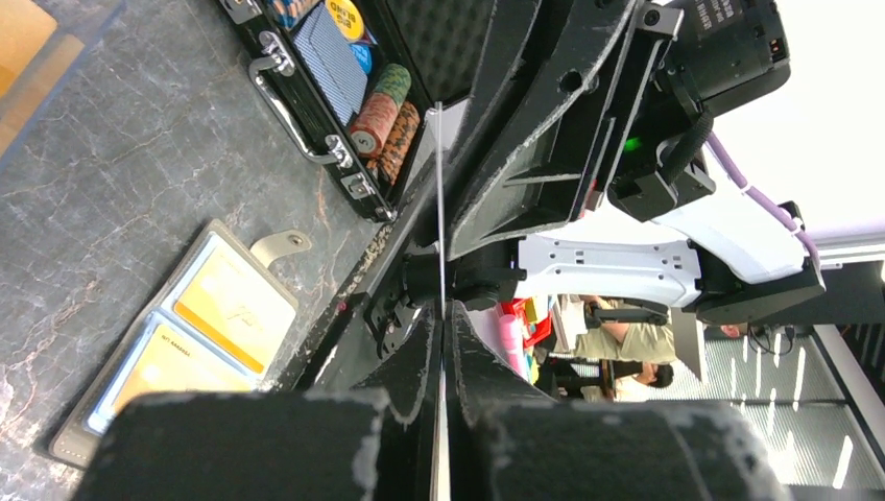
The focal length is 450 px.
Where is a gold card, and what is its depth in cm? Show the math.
Pixel: (232, 305)
Edge pixels: (215, 342), (263, 278)
Apparent size = √((263 − 215)² + (342 − 278)²) = 80 px
Real size ≈ 5.8 cm
Distance = focal length × real size / apparent size = 450 × 5.8 / 80 = 32.6 cm
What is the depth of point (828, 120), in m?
0.59
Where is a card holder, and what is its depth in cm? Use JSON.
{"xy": [219, 253], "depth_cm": 30.4}
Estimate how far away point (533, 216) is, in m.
0.20
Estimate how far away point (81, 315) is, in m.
0.24
